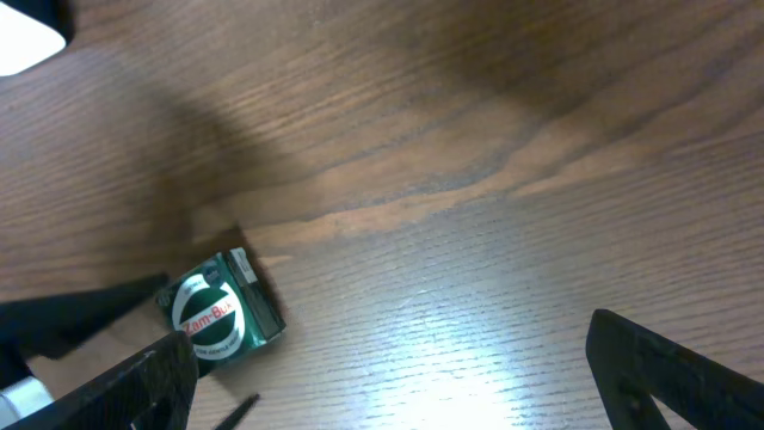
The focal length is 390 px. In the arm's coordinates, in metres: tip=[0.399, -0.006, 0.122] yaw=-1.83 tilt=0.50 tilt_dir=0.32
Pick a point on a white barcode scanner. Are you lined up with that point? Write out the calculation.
White barcode scanner: pixel (36, 19)
Going straight down, the gripper lands at: (446, 270)
Gap right in the image ≈ -0.276 m
Gap up in the image ≈ 0.165 m
Image right, in the arm's axes = (cos(yaw), sin(yaw)) = (cos(-1.83), sin(-1.83)) = (-0.256, -0.967)
Image up, in the arm's axes = (-sin(yaw), cos(yaw)) = (0.967, -0.256)
Move = gap right × image right + gap up × image up = -0.276 × (-0.256, -0.967) + 0.165 × (0.967, -0.256) = (0.230, 0.225) m
New position = tip + move = (0.399, -0.006) + (0.230, 0.225) = (0.629, 0.219) m
Distance to move = √(0.230² + 0.225²) = 0.322 m
Lined up (within 0.02 m)? 0.322 ≥ 0.02, so no
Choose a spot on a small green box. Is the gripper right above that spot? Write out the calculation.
Small green box: pixel (216, 305)
Going straight down, the gripper lands at: (446, 270)
Gap right in the image ≈ -0.139 m
Gap up in the image ≈ -0.026 m
Image right, in the arm's axes = (cos(yaw), sin(yaw)) = (cos(-1.83), sin(-1.83)) = (-0.256, -0.967)
Image up, in the arm's axes = (-sin(yaw), cos(yaw)) = (0.967, -0.256)
Move = gap right × image right + gap up × image up = -0.139 × (-0.256, -0.967) + (-0.026) × (0.967, -0.256) = (0.010, 0.141) m
New position = tip + move = (0.399, -0.006) + (0.010, 0.141) = (0.409, 0.135) m
Distance to move = √(0.010² + 0.141²) = 0.141 m
Lined up (within 0.02 m)? 0.141 ≥ 0.02, so no
